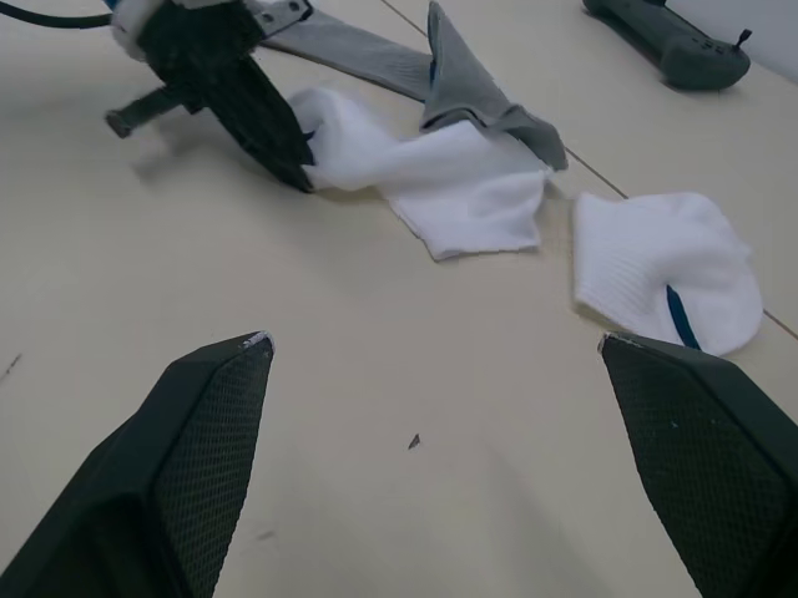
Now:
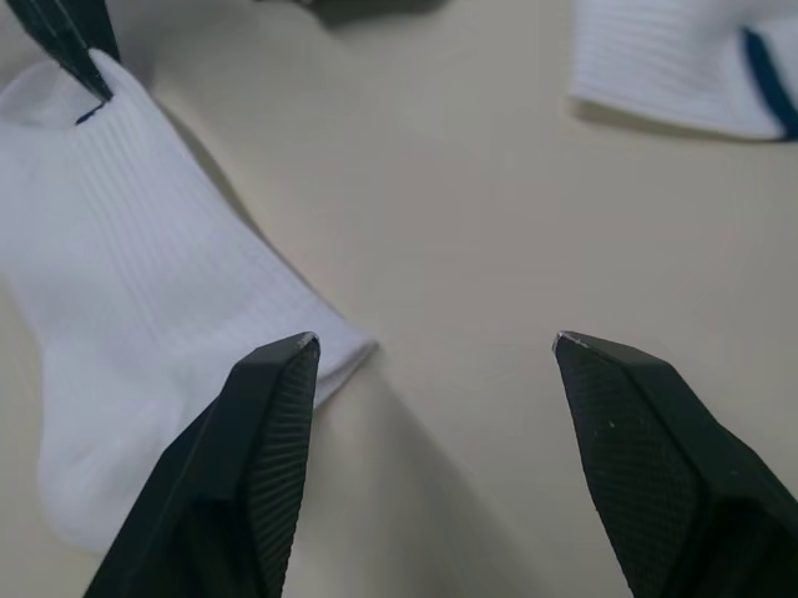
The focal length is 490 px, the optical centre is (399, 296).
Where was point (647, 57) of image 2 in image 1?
[618, 287]
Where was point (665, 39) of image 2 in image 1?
[627, 279]
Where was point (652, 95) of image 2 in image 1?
[621, 310]
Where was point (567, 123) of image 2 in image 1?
[570, 315]
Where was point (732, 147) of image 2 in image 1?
hidden
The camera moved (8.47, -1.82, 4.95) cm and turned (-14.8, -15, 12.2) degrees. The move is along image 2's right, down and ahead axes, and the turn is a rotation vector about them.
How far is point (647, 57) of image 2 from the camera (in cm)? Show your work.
Same point in image 1: (618, 287)
Lens distortion: small
With the camera's turn undone = (618, 287) rotated by (14.8, 15, -12.2) degrees = (792, 69)
Disparity in x = 792 − 647 = 145 px
Pixels from centre = 792 − 399 = 393 px
Depth = (focal length × move right − pixels from centre × move ahead) / disparity = (490 × 8.47 − 393 × 4.95) / 145 = (4150.3 − 1945.35) / 145 = 2204.95 / 145 = 15.2 cm
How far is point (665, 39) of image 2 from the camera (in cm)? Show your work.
Same point in image 1: (627, 279)
Lens distortion: small
With the camera's turn undone = (627, 279) rotated by (14.8, 15, -12.2) degrees = (805, 55)
Disparity in x = 805 − 665 = 140 px
Pixels from centre = 805 − 399 = 406 px
Depth = (focal length × move right − pixels from centre × move ahead) / disparity = (490 × 8.47 − 406 × 4.95) / 140 = (4150.3 − 2009.7) / 140 = 2140.6 / 140 = 15.3 cm
